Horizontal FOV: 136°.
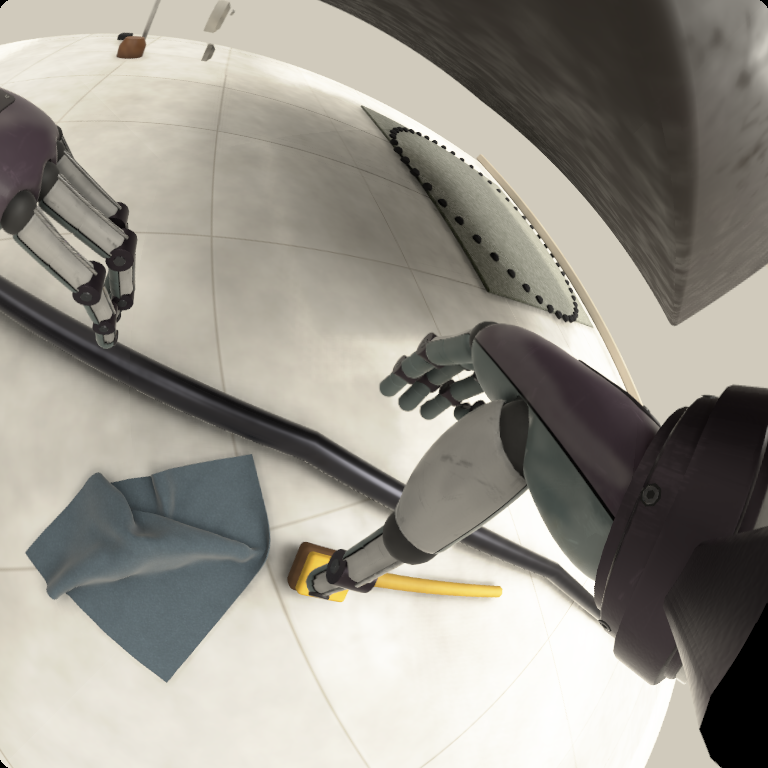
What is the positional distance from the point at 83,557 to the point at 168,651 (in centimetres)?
11.1

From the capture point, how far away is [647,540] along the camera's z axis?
0.116 ft

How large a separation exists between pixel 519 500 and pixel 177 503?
21.06 inches

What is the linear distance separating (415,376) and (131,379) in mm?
260

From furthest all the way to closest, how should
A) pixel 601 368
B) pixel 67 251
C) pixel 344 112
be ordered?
pixel 601 368 > pixel 344 112 > pixel 67 251

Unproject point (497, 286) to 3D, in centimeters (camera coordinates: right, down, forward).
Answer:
(32.6, -28.0, 86.4)

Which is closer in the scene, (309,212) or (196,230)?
(196,230)

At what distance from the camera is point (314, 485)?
13.30 inches

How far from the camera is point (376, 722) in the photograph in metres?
0.23

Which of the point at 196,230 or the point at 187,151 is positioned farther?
the point at 187,151

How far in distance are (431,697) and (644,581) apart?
44.3cm

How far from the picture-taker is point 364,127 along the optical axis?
1.02 metres

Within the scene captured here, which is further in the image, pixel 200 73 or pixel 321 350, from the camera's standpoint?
pixel 200 73

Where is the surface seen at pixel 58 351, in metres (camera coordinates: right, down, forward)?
(-0.342, -0.034, 0.216)

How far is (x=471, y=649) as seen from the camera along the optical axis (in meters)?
0.34

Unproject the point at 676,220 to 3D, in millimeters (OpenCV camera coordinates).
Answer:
(202, -113, 138)

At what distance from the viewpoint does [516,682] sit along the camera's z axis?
341 millimetres

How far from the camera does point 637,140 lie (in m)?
0.10

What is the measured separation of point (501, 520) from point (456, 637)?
0.21 m

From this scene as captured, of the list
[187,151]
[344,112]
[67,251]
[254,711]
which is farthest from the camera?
[344,112]

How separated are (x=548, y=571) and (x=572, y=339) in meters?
1.04

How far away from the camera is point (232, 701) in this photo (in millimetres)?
174

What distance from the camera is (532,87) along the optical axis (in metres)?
0.18
